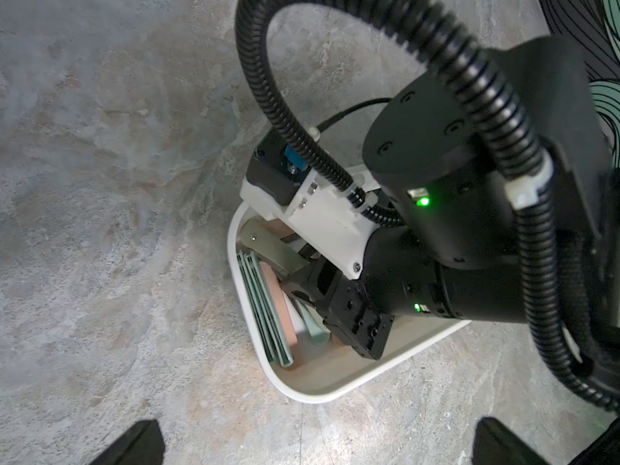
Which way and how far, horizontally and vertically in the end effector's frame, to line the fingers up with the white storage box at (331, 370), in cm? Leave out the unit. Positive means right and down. (1.5, 12.4)
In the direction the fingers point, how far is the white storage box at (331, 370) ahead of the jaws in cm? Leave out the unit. 14.3
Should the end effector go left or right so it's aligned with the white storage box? right
